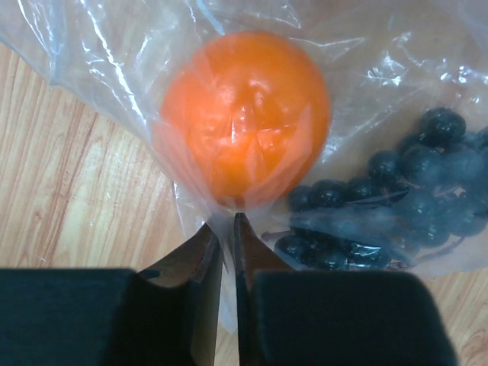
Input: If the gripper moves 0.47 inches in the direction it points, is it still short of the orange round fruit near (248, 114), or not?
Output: Yep.
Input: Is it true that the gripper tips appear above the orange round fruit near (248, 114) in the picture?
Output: Nope.
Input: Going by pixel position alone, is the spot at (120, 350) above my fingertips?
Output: Nope.
